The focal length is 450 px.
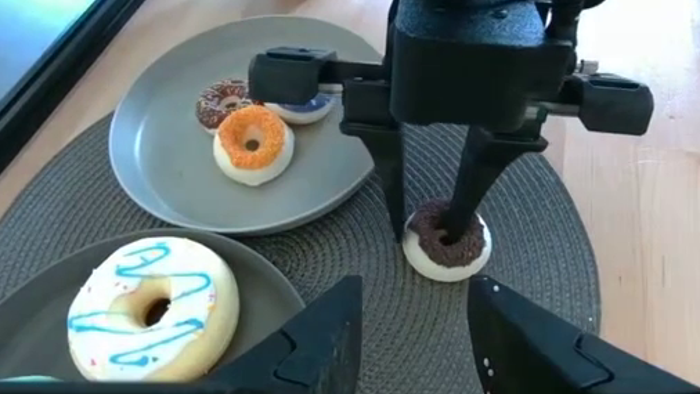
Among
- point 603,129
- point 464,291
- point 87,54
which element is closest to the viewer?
point 603,129

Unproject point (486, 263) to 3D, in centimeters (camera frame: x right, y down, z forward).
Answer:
(7.9, 3.8, 25.2)

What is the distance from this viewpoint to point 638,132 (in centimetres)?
19.1

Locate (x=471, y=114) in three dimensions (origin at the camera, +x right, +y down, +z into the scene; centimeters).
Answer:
(4.1, -2.8, 15.1)

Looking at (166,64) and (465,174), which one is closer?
(465,174)

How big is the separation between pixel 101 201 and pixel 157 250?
0.304 ft

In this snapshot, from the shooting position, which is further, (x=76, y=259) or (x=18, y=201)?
(x=18, y=201)

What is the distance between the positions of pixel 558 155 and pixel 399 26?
0.195 m

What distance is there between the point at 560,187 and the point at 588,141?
0.047 m

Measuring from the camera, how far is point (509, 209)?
272 millimetres

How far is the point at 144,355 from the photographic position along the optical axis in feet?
0.674

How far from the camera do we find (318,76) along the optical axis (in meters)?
0.204

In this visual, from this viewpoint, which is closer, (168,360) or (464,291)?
(168,360)

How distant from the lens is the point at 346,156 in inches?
11.85

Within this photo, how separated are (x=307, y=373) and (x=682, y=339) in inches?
9.62

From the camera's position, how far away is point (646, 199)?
0.267 metres

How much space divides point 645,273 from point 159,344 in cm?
25.8

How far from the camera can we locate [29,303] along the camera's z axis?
24.5 centimetres

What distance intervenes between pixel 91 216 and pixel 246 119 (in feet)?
0.389

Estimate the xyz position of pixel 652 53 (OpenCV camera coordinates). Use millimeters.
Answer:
(237, -113, 340)

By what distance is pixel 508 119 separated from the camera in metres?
0.151

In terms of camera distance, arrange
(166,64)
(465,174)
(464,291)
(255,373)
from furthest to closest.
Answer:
1. (166,64)
2. (464,291)
3. (465,174)
4. (255,373)

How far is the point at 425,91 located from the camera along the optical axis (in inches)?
5.85
